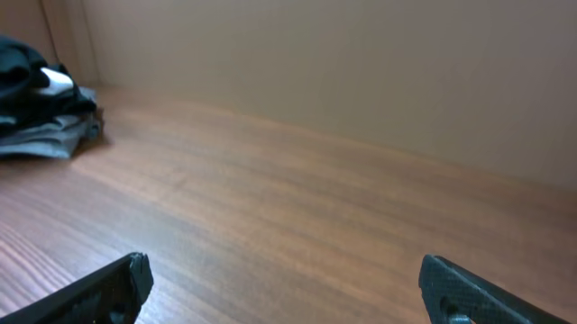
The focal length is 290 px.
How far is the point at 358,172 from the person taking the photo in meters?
0.517

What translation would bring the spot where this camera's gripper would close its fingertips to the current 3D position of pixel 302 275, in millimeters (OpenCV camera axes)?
(18, 89, 221)

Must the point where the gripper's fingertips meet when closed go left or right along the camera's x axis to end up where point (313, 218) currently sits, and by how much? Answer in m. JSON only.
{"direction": "right", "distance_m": 0.038}

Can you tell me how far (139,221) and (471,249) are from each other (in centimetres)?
42.3

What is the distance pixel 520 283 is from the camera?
1.059 ft

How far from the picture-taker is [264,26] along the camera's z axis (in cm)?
61.6

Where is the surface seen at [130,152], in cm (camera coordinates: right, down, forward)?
(-28.6, -1.6, 53.6)

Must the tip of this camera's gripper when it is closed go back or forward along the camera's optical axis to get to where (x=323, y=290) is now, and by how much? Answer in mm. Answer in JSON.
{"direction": "forward", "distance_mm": 206}

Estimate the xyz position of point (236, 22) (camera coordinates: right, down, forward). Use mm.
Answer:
(-108, -306, 643)

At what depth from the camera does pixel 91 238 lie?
345 millimetres

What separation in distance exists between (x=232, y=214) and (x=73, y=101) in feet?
1.228

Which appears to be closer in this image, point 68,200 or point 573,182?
point 68,200

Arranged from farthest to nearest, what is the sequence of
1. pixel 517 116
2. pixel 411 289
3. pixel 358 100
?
pixel 358 100 > pixel 517 116 > pixel 411 289

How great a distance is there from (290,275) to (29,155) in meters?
0.511

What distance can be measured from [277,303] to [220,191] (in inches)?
8.16

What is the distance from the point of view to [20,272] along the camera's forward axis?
0.300 m

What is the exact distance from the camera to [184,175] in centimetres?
47.9

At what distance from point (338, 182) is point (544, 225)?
0.968 ft

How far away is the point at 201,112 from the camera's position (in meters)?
0.742

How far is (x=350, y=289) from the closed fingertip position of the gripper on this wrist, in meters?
0.241

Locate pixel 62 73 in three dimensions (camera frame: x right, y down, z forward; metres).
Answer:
(-0.475, -0.187, 0.616)

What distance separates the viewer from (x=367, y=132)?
24.22 inches

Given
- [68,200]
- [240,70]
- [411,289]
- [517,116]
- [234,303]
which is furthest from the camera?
[240,70]

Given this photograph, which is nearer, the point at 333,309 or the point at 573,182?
the point at 333,309

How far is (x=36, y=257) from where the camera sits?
1.040ft

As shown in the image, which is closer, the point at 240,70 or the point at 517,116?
the point at 517,116

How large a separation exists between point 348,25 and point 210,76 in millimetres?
366
